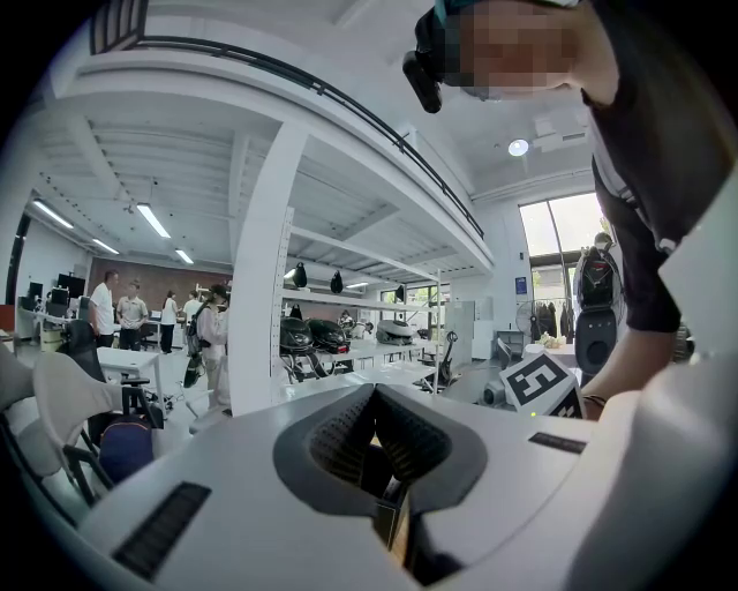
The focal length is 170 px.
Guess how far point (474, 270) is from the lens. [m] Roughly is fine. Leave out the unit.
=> 4.64
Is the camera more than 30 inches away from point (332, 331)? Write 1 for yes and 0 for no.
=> 1
